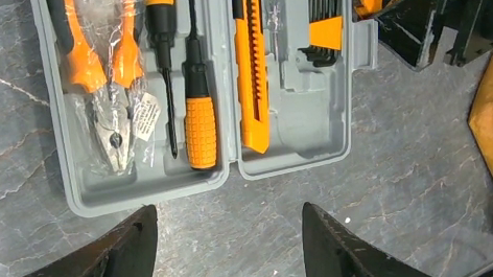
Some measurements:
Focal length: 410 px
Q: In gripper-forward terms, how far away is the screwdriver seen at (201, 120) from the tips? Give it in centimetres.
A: 13.5
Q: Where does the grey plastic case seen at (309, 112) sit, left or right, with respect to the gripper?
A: right
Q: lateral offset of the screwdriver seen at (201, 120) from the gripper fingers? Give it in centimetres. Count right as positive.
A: -2.1
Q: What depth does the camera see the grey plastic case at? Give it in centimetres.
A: 37.1
